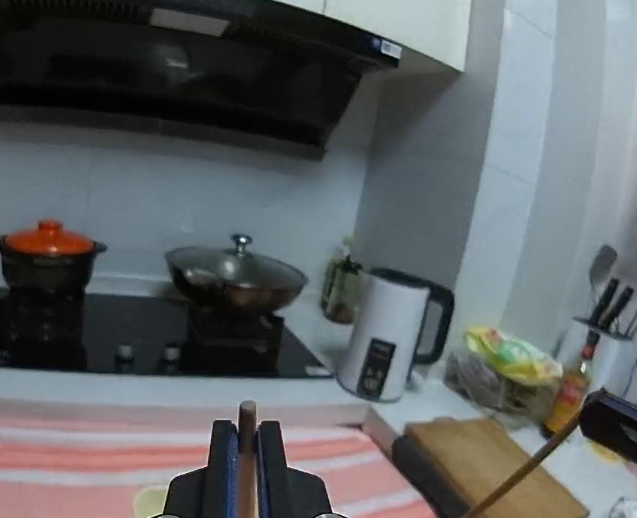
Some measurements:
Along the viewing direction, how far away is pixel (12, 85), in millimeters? 841
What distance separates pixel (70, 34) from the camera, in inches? 31.5
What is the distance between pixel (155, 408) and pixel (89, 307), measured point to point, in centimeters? 43.4
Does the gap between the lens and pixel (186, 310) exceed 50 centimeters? Yes
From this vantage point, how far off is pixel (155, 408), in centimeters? 67.2
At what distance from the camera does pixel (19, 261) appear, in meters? 0.755
